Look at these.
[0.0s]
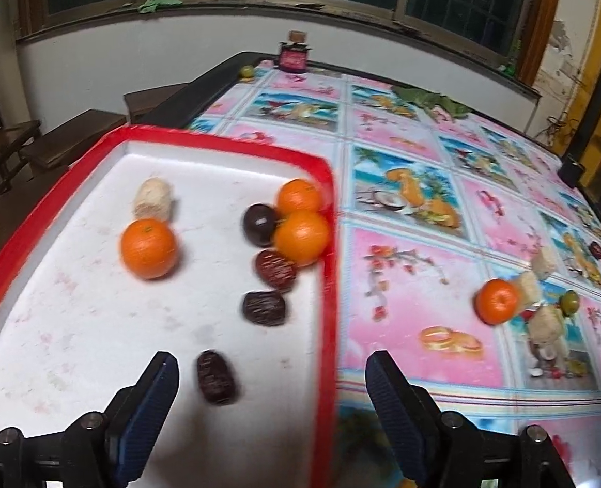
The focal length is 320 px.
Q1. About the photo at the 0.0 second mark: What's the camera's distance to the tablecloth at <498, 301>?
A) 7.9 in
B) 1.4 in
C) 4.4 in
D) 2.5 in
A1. A

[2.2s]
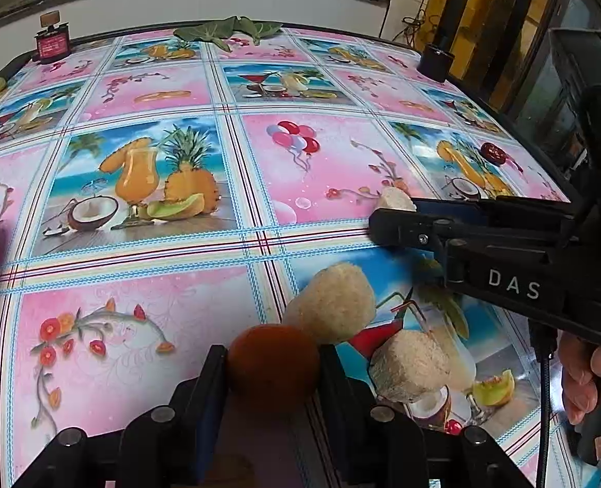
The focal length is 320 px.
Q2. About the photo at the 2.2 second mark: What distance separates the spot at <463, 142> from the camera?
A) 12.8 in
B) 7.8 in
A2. A

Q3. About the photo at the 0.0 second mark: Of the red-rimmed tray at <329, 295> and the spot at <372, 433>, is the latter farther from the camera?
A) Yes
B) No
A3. B

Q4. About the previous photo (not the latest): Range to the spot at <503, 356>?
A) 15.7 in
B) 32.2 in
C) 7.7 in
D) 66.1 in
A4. C

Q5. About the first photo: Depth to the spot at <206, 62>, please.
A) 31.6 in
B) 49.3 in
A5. B

